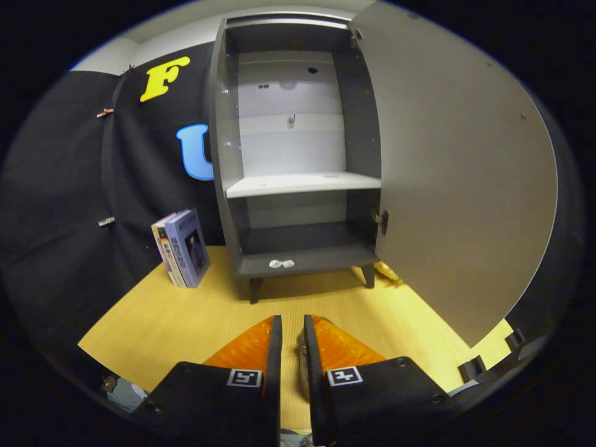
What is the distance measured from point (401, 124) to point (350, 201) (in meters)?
0.382

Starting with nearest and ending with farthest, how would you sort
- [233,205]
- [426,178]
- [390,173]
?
1. [426,178]
2. [390,173]
3. [233,205]

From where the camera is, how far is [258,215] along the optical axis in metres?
0.681

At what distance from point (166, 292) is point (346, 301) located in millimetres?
534

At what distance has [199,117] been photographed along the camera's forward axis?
25.11 inches

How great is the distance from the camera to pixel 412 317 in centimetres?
37.1

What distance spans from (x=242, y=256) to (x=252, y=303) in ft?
0.470

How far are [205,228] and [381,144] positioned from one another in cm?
72.7

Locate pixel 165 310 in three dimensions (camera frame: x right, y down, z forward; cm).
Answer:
(-36.5, 27.0, 42.5)

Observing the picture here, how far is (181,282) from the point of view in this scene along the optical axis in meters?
0.533

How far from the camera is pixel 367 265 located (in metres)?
0.483

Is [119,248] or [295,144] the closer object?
[295,144]

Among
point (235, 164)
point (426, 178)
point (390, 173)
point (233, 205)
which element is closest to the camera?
point (426, 178)

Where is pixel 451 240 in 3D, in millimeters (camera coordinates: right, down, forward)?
(216, 25, 227)

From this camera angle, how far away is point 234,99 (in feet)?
1.541

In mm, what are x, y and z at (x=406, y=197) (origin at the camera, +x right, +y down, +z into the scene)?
(196, -55, 330)

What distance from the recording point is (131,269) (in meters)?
0.761

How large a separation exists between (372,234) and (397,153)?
25.2cm

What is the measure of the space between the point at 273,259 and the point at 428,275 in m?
0.336

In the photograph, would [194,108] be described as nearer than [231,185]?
No

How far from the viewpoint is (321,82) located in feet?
1.756

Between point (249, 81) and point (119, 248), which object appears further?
point (119, 248)

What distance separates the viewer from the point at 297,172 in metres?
0.645
